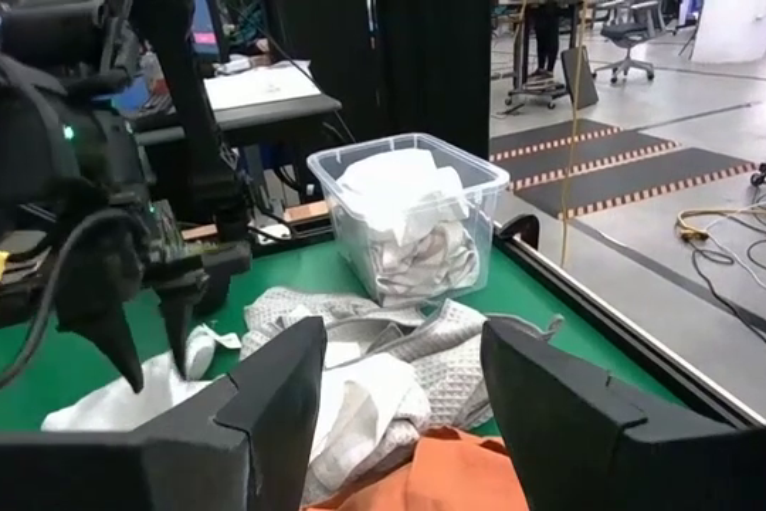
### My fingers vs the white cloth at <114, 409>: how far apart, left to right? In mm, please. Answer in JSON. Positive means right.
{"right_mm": -240}

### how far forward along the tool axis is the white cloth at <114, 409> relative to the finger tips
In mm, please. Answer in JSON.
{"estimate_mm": 249}

